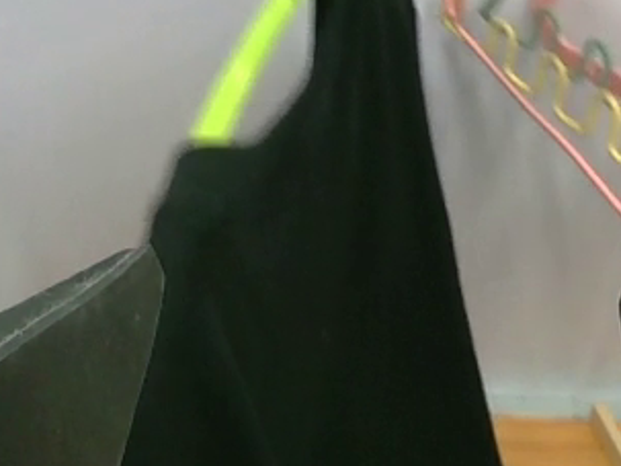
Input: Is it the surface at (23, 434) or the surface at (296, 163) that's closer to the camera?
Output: surface at (23, 434)
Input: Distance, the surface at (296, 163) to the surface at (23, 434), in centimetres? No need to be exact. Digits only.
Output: 22
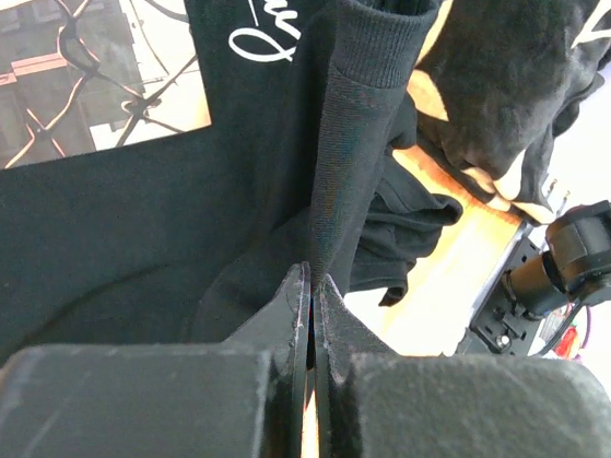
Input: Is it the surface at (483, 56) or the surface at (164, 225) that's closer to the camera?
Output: surface at (164, 225)
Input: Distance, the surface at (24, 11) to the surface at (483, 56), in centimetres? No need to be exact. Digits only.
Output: 43
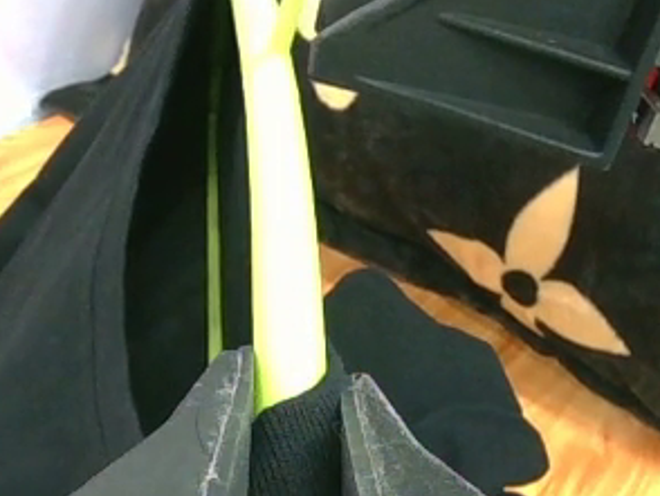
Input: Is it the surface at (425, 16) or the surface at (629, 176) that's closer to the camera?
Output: surface at (425, 16)
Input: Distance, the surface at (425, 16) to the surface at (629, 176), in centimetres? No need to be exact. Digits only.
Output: 37
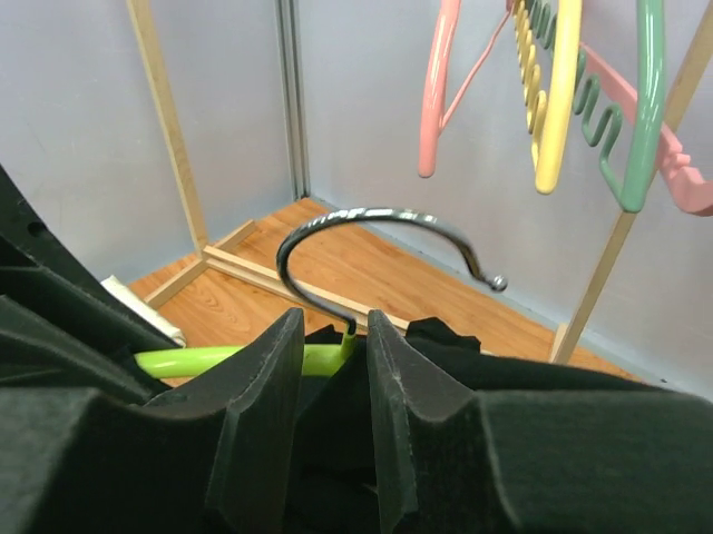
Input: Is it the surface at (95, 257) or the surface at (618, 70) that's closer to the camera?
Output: surface at (618, 70)
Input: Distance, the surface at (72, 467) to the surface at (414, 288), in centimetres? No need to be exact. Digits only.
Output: 72
